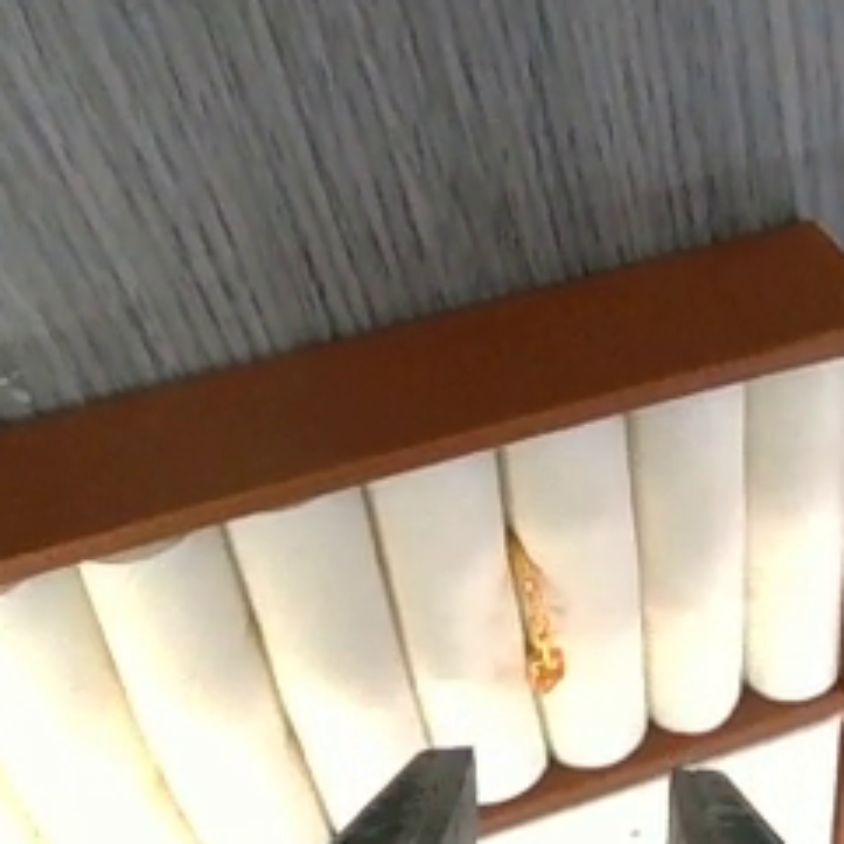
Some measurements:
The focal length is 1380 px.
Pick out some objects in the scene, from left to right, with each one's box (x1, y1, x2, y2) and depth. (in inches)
white cylinder: [228, 490, 427, 826]; 5.7 in
white cylinder: [368, 455, 546, 802]; 5.7 in
white cylinder: [501, 417, 648, 767]; 5.9 in
white cylinder: [630, 385, 746, 735]; 6.0 in

